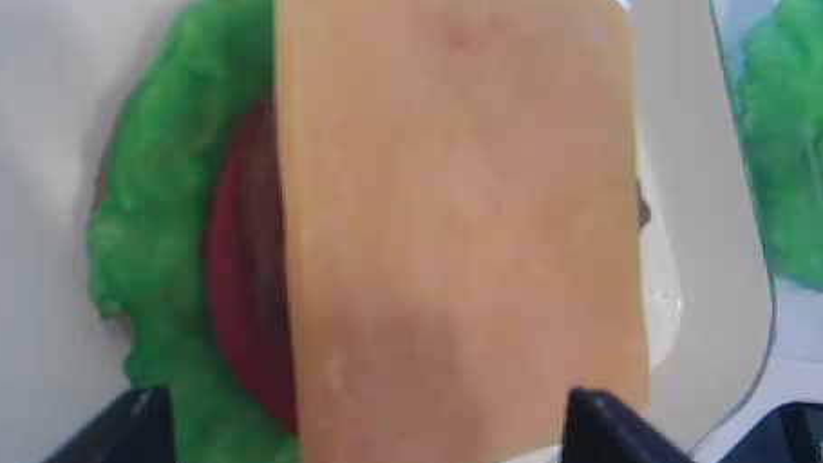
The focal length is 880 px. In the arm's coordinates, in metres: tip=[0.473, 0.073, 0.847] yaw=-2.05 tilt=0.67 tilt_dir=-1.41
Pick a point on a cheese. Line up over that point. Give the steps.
Cheese: pixel (462, 241)
Spot straight below the gripper: (327, 407)
Offset right in the picture ≈ 0.026 m
Offset up in the picture ≈ 0.025 m
Picture right, in the arm's axes = (cos(yaw), sin(yaw)) = (cos(-2.05), sin(-2.05)) = (-0.461, -0.887)
Picture up, in the arm's axes = (-sin(yaw), cos(yaw)) = (0.887, -0.461)
Move = offset right × picture right + offset up × picture up = 0.026 × (-0.461, -0.887) + 0.025 × (0.887, -0.461) = (0.010, -0.035) m
New position = tip + move = (0.473, 0.073) + (0.010, -0.035) = (0.483, 0.038) m
Distance to move = √(0.010² + (-0.035)²) = 0.036 m
Already lined up (within 0.02 m)? 0.036 ≥ 0.02, so no
